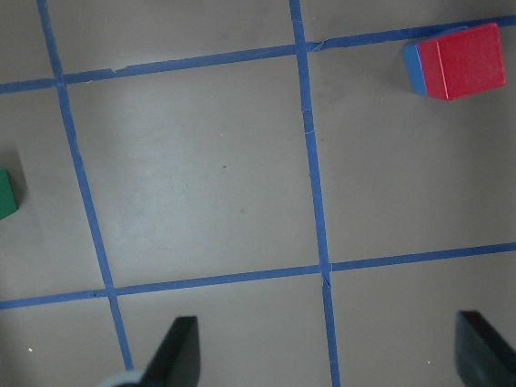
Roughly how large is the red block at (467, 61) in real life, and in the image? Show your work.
Physical span ≈ 6.3 cm
Edge pixels: (423, 73), (501, 53)
Apparent span = √((501 − 423)² + (73 − 53)²) = 81 px
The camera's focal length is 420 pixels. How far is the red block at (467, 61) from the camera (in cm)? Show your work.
Depth = focal length × physical span ÷ apparent span = 420 × 6.3 ÷ 81 = 32.7 cm
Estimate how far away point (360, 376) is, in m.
0.511
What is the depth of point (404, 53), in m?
0.411
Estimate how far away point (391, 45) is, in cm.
41.6
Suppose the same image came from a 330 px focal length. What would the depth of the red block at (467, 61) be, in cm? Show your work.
Depth = focal length × physical span ÷ apparent span = 330 × 6.3 ÷ 81 = 25.7 cm
